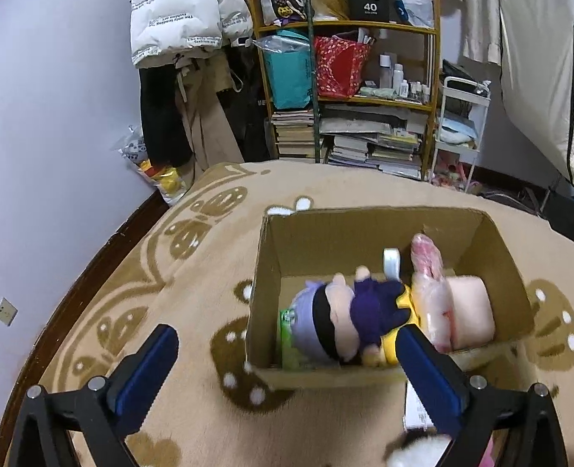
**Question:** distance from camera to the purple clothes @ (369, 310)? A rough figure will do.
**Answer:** 7 in

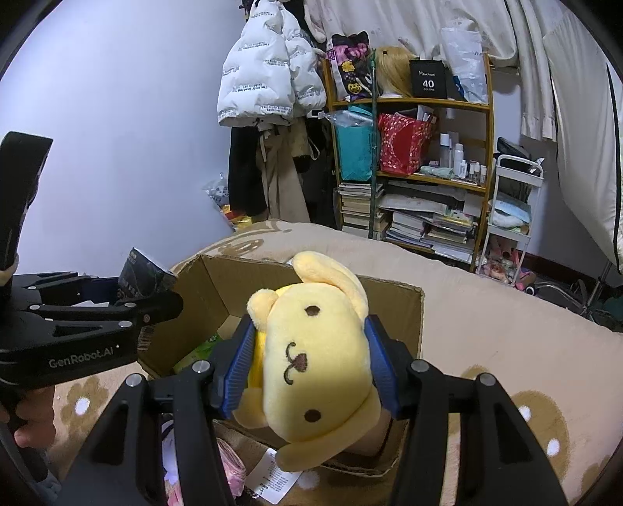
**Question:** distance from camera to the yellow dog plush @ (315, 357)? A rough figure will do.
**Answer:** 4 in

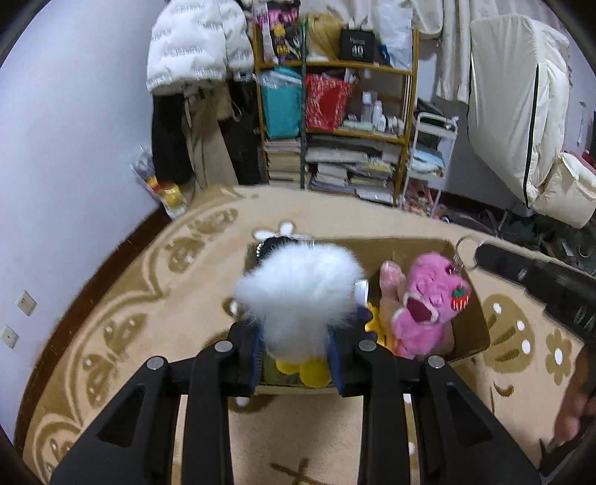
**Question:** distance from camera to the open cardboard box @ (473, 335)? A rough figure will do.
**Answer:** 7 in

